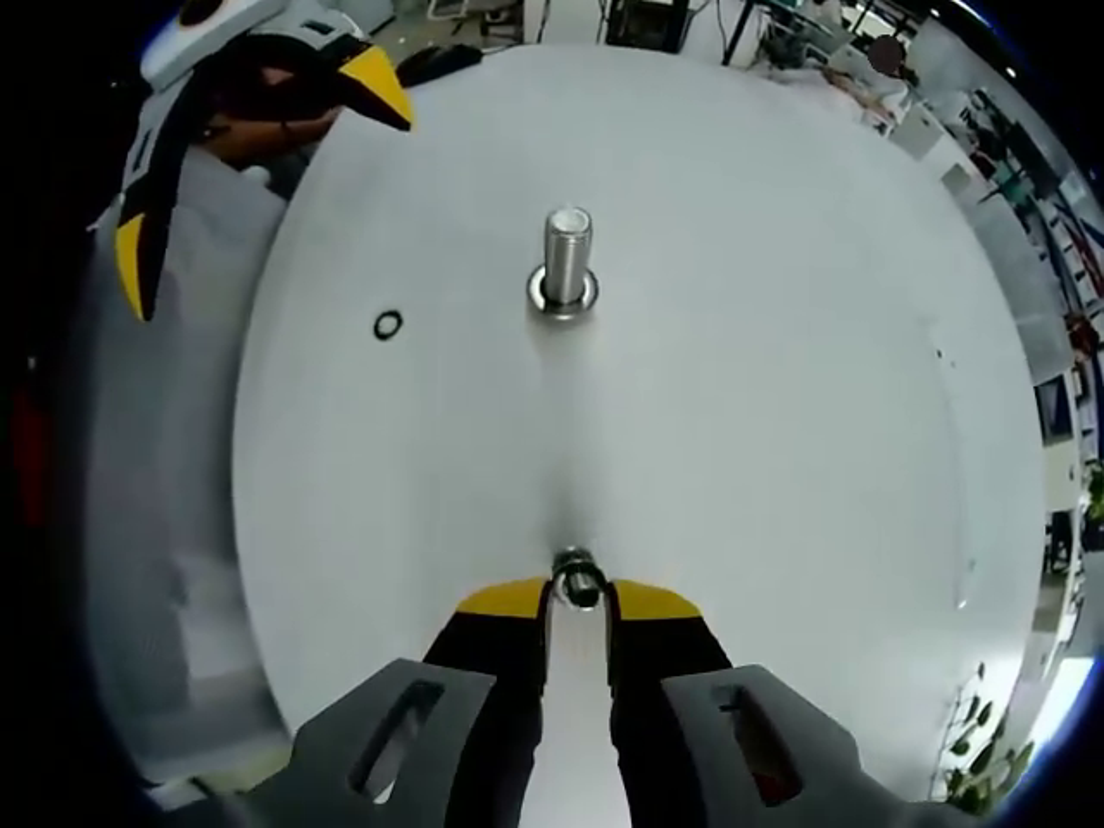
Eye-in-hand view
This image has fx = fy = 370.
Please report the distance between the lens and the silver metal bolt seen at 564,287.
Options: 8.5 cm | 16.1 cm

16.1 cm

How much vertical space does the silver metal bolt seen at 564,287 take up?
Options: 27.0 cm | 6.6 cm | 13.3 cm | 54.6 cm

6.6 cm

